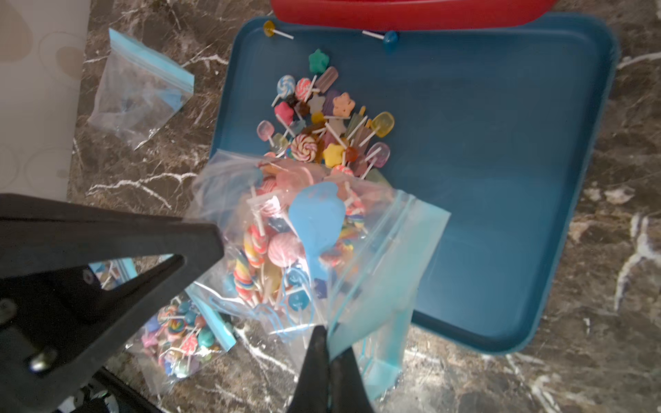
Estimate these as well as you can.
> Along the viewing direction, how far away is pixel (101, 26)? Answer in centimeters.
43.4 centimeters.
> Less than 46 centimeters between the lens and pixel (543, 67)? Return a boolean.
True
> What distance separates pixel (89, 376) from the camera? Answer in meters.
0.086 meters.
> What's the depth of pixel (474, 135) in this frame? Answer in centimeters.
21.0 centimeters.
